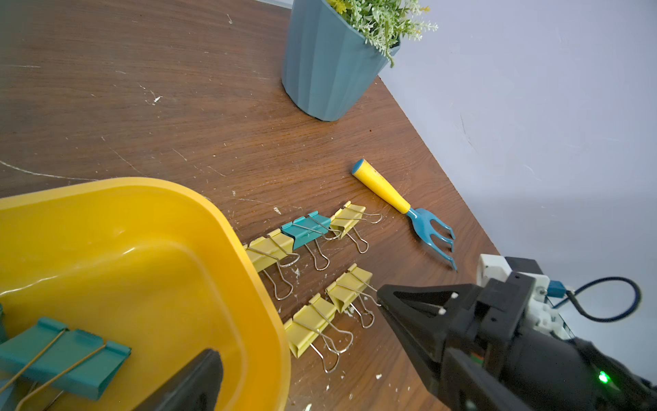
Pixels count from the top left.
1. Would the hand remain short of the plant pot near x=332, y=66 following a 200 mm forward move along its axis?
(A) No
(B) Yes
B
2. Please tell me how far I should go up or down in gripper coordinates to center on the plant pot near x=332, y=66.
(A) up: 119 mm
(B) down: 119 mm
A
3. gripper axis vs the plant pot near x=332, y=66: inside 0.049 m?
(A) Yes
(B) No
B
